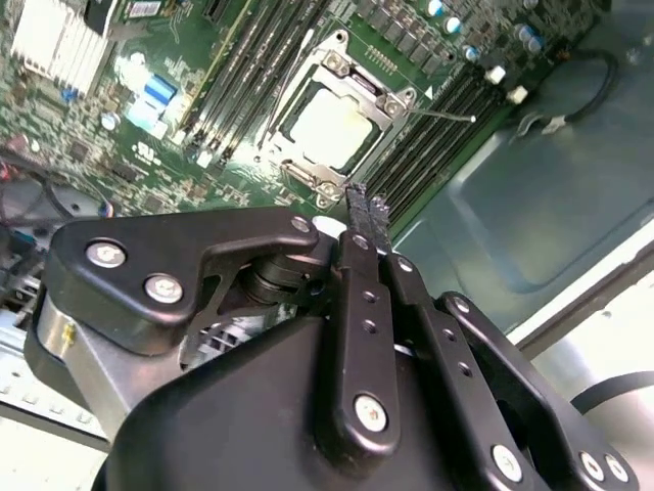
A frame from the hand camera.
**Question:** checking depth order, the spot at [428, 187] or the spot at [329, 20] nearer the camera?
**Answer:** The spot at [329, 20]

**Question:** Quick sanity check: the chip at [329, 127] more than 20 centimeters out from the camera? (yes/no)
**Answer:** Yes

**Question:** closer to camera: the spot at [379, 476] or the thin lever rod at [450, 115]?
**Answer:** The spot at [379, 476]

